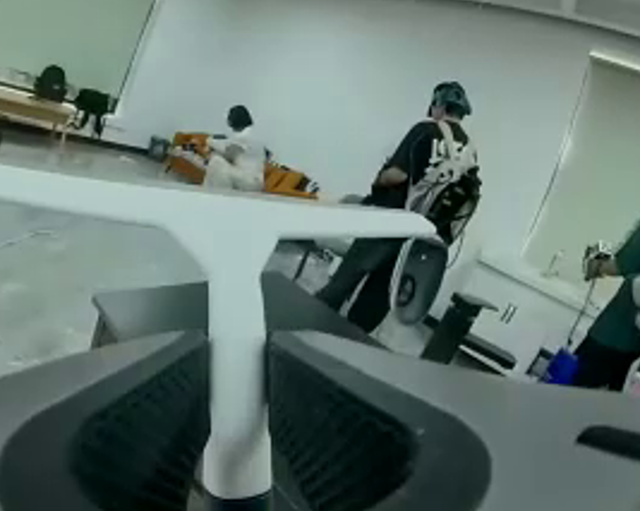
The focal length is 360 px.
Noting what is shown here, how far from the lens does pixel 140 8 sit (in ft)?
11.120

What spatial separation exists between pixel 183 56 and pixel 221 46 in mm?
594

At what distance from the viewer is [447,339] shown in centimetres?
66.8

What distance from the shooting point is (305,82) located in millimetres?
3747

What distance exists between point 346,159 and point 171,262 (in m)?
2.040

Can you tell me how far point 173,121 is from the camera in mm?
4559

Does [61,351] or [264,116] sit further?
[264,116]

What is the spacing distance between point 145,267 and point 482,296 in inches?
90.54

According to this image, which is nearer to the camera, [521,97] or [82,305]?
[82,305]

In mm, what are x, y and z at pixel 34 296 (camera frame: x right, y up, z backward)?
(-1272, -261, -1384)

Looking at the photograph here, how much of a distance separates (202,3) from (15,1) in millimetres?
2431

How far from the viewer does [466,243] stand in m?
3.095

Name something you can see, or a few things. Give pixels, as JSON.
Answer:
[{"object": "squeegee", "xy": [180, 214]}]

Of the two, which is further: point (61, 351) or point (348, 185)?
point (348, 185)

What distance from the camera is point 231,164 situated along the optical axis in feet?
11.175

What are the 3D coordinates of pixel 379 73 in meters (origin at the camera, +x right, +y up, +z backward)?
(0.655, 1.772, -3.325)

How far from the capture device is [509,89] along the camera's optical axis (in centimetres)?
279.8

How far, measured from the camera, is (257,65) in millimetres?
4057
